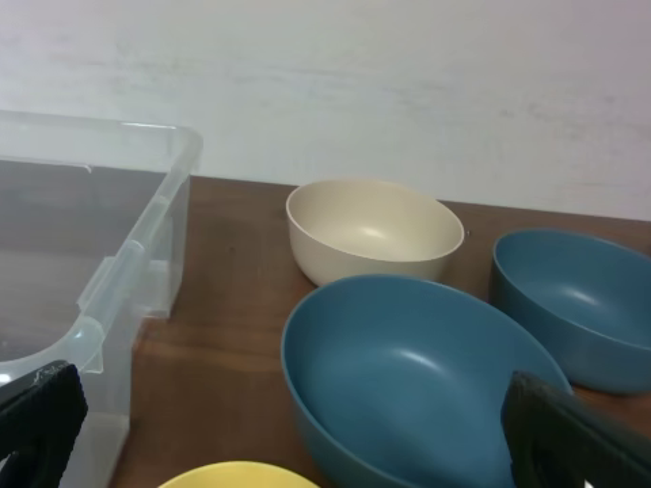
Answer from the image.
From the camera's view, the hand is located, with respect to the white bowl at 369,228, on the left.
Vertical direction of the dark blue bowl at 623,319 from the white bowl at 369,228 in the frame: down
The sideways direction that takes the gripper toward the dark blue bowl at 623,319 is right.
